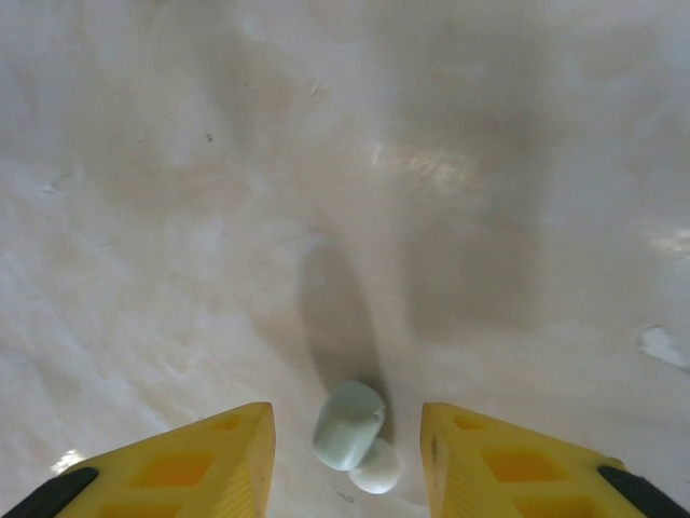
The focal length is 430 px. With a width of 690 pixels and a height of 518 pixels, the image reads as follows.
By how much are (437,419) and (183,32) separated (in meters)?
0.113

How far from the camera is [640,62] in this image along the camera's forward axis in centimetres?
7.4

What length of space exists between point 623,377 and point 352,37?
9.1cm

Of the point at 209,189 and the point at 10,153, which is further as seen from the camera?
the point at 10,153

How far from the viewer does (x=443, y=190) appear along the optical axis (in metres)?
0.092

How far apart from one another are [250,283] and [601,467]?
87 mm

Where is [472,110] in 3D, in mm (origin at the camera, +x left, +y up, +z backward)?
(-26, 31, -87)

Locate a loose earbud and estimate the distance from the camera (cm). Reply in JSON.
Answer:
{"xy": [347, 424], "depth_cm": 10.3}

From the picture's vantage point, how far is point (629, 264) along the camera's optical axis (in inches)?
3.15

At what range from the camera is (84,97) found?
0.130 m

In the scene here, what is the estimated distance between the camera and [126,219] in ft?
0.432

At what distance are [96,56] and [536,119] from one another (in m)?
0.124

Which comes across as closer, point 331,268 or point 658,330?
point 658,330

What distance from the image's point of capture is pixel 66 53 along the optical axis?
130mm

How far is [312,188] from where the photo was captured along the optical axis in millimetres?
104

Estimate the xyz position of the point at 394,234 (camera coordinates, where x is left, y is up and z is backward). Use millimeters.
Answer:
(-11, 7, -98)

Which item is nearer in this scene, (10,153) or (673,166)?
(673,166)

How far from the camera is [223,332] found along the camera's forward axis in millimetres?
123
